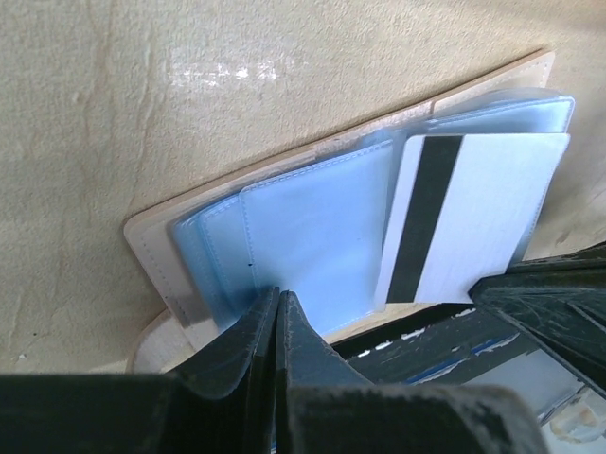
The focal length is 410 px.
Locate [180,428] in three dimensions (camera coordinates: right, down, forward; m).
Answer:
(-0.011, 0.018, 0.036)

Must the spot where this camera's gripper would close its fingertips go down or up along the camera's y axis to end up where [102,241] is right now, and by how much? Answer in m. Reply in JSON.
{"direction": "up", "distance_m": 0.022}

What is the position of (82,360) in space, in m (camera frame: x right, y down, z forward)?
(-0.073, 0.044, 0.133)

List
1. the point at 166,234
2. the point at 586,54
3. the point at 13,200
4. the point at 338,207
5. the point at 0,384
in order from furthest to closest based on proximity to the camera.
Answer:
the point at 586,54 → the point at 338,207 → the point at 166,234 → the point at 13,200 → the point at 0,384

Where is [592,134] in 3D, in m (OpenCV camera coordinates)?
(0.148, -0.047, 0.207)

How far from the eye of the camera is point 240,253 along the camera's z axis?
0.13 m

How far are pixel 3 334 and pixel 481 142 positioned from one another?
0.15m

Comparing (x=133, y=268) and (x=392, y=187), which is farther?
(x=392, y=187)

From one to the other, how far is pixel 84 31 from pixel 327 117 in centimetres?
6.5

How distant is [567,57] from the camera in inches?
6.21

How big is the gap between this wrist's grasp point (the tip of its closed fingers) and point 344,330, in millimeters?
70

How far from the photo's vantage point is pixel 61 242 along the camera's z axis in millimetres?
104

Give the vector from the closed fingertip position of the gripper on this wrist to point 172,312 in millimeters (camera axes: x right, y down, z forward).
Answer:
(-34, 3, -15)

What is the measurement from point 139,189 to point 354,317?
0.11 m

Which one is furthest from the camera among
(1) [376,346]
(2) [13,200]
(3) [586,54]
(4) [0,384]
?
(1) [376,346]

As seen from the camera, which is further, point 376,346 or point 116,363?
point 376,346

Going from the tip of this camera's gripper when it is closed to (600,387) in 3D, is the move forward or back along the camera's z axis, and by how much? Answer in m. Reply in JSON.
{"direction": "forward", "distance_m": 0.020}

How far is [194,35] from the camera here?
9.0cm

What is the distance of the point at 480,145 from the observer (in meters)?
0.13

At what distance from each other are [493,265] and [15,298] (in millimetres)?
170

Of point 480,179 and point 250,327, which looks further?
point 480,179

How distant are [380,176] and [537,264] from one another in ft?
0.28

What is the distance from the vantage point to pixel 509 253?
0.17m

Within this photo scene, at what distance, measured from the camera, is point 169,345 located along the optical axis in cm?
14.4

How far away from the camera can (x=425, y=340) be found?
0.26 m

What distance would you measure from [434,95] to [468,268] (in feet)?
0.25

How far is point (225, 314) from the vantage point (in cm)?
14.3
